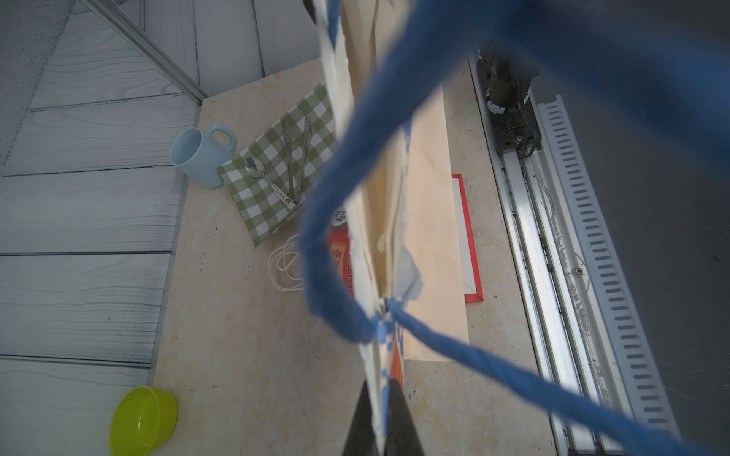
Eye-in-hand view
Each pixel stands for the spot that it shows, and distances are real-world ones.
pixel (98,279)–pixel (526,218) distance ... 30 inches.
deeper object, pixel (116,23) vs pixel (526,218) ... Pixel (116,23).
farthest of pixel (563,245) and pixel (151,420) ... Pixel (151,420).
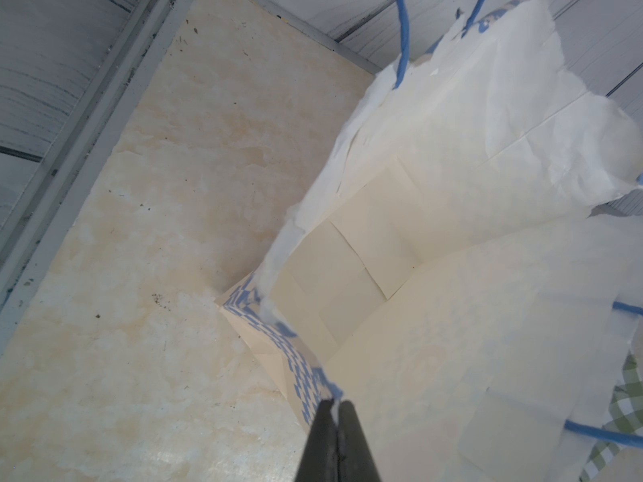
pixel (130,442)–pixel (514,70) distance ... 18 inches.
deeper object, pixel (160,169) vs pixel (428,149) ... Pixel (160,169).
farthest of pixel (639,372) and pixel (130,442) ... Pixel (639,372).
